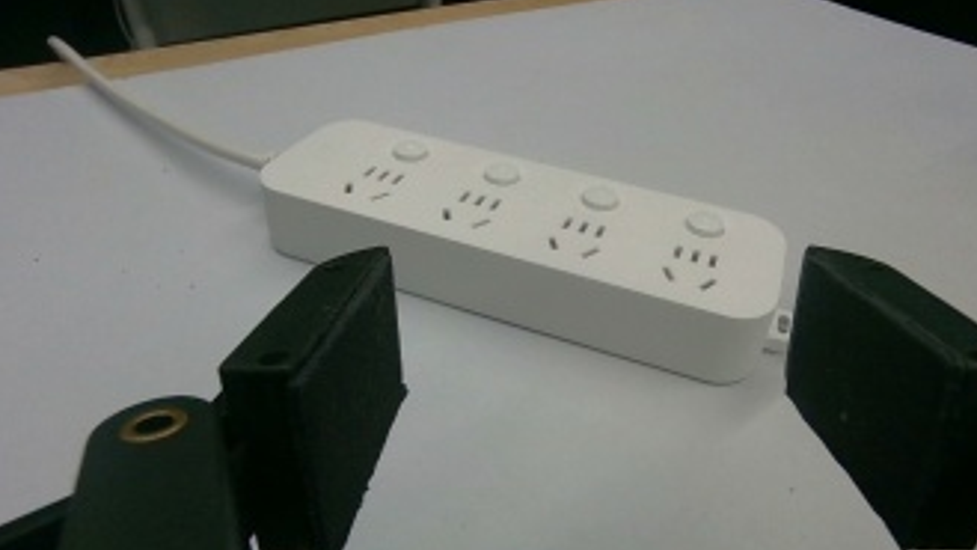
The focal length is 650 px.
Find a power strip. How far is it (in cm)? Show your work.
Position in the image: (634, 269)
Opposite edges: (262, 173), (772, 310)
Apparent size = sqrt((772 - 262)^2 + (310 - 173)^2) = 528 px
True size ≈ 19.9 cm
Depth = focal length * true size / apparent size = 650 * 19.9 / 528 = 24.5 cm
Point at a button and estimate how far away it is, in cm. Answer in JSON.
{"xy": [702, 224], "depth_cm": 24.6}
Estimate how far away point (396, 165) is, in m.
0.267
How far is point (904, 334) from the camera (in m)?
0.081
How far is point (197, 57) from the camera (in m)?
0.435
